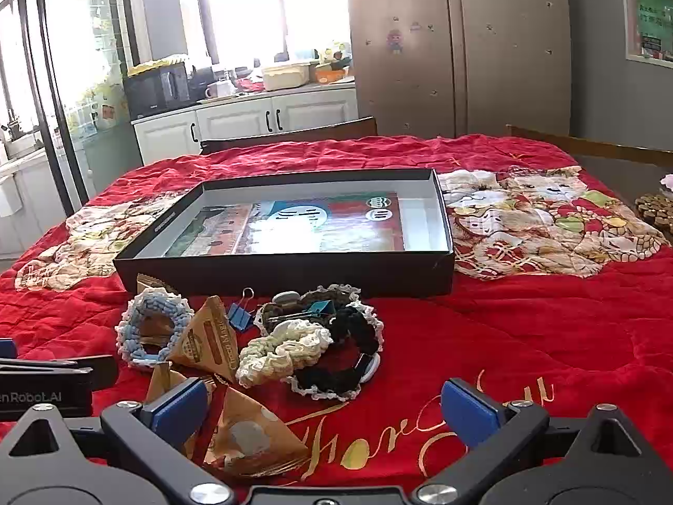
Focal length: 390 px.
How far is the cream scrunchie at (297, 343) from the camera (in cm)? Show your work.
Actual size ≈ 6.2 cm
Edge pixels: (236, 371), (327, 330)
Size in the image = √((327 - 236)² + (371 - 330)²) = 100 px
Distance from the camera = focal length · actual size / size in the image = 390 · 6.2 / 100 = 24.2 cm
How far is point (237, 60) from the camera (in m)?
2.10
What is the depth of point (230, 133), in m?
1.95
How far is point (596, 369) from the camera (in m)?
0.21
